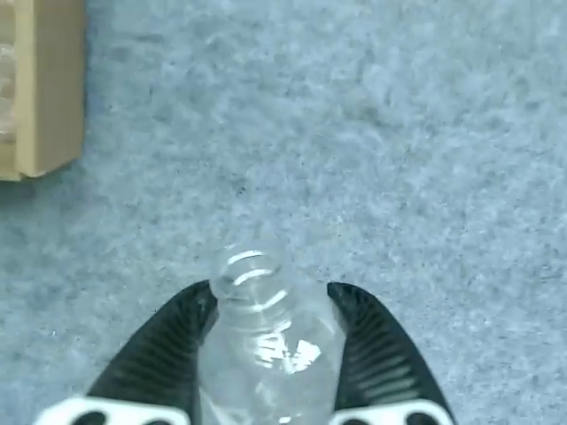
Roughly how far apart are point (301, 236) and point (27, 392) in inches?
6.22

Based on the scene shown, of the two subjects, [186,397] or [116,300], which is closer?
[186,397]

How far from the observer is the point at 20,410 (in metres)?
0.200

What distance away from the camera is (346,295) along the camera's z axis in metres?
0.116

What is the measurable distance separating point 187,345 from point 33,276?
0.123m

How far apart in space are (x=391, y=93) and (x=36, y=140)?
12.8 centimetres

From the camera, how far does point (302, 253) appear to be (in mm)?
182

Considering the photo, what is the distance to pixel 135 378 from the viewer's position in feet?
0.268

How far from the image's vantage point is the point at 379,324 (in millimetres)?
102

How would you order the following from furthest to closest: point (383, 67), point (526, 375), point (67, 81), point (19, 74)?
point (526, 375) → point (383, 67) → point (67, 81) → point (19, 74)

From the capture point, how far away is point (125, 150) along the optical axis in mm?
165

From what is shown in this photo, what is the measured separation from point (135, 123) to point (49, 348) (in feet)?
0.385

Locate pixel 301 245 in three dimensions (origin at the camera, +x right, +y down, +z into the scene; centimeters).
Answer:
(0.4, 1.5, 18.1)

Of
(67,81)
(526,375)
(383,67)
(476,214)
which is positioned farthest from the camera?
(526,375)

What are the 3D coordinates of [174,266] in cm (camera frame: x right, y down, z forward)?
(-5.4, 2.4, 18.2)

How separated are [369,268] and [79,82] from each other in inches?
5.61

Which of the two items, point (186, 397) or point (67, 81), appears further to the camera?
point (67, 81)

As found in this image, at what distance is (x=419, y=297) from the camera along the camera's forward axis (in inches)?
7.58

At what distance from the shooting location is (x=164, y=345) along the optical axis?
0.306ft

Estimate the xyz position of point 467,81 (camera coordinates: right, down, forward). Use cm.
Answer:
(7.0, -5.3, 16.3)

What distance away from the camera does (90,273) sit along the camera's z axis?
7.11 inches

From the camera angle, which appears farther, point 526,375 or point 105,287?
point 526,375

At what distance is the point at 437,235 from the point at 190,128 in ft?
0.389
